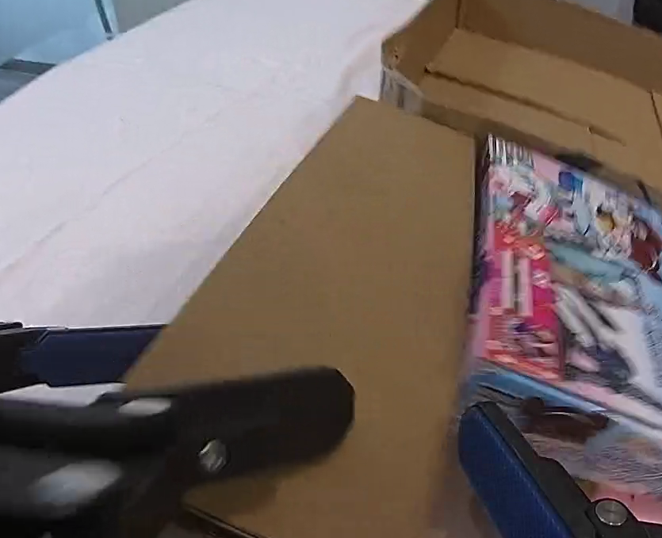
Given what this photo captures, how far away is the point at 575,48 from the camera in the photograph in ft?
1.89

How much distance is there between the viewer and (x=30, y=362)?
0.306 ft

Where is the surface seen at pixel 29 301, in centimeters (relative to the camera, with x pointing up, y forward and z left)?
(-2.4, 28.7, 20.5)

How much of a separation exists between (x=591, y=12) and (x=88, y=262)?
678mm

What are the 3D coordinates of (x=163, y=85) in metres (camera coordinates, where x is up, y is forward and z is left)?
(0.206, 0.493, 0.182)

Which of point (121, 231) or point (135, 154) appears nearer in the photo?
point (121, 231)

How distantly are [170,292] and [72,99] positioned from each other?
1.133ft

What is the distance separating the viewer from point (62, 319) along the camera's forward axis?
279mm

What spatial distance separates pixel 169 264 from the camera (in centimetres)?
31.3

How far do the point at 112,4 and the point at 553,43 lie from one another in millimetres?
1329

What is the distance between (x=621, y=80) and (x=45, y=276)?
0.71 meters

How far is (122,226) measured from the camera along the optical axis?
1.108ft

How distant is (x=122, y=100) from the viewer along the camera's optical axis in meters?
0.47

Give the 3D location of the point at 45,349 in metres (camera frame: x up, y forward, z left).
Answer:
(-0.019, 0.096, 0.064)

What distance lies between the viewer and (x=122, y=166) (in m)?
0.39

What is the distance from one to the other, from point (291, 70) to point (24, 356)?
1.594 feet

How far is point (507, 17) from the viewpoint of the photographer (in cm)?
59.1

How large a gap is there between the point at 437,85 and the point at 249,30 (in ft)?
0.94

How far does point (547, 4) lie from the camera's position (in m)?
0.56
